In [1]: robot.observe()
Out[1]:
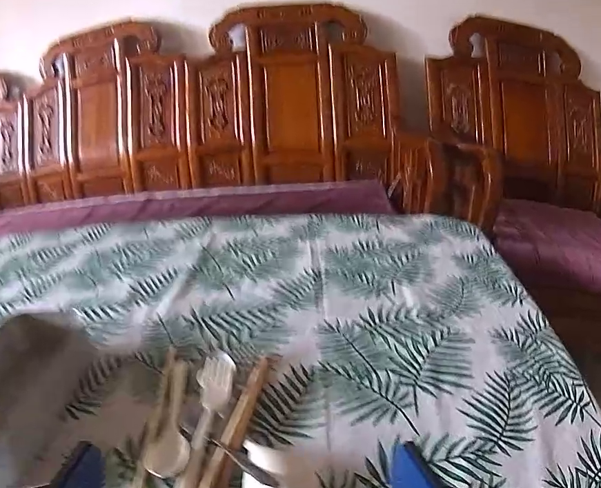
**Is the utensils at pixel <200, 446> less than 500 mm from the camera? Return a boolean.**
True

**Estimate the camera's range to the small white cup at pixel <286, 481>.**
258 mm.

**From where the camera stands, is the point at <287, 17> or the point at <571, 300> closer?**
The point at <571, 300>.

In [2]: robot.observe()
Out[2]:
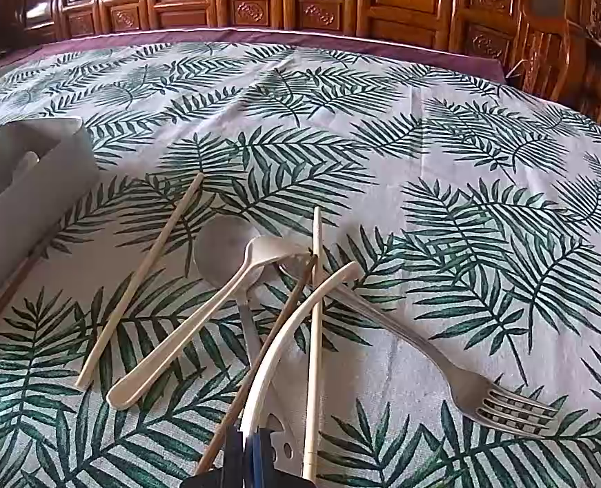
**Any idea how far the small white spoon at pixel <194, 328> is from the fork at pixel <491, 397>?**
158 mm.

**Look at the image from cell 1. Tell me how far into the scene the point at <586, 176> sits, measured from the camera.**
1293 mm.

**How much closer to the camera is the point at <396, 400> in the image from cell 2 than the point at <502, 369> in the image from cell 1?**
210 mm.

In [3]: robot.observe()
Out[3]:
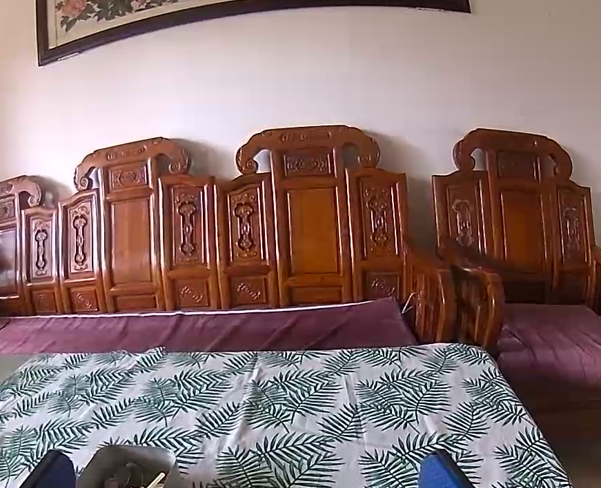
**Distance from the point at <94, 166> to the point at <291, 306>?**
982 mm.

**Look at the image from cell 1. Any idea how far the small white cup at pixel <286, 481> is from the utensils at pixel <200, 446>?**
86 mm.

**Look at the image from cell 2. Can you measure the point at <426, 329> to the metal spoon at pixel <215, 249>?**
136 mm.

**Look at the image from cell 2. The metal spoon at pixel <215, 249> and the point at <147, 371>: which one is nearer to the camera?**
The point at <147, 371>.

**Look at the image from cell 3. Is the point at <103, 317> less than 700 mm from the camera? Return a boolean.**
False

